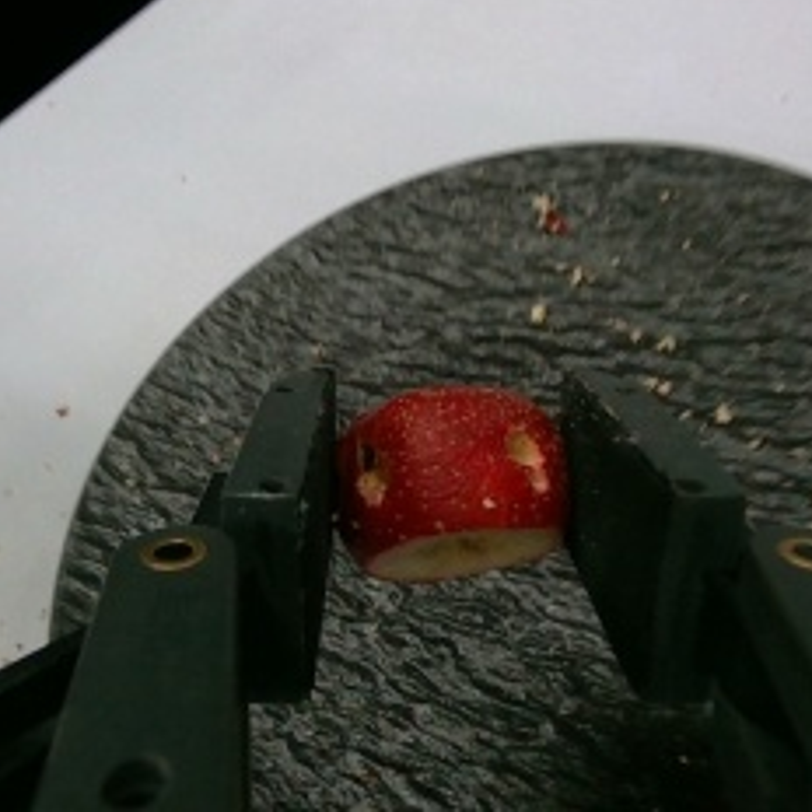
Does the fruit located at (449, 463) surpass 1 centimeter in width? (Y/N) Y
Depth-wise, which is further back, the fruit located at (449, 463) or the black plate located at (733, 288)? The black plate, by depth.
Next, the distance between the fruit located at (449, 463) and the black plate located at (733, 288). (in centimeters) About 11.4 centimeters apart.
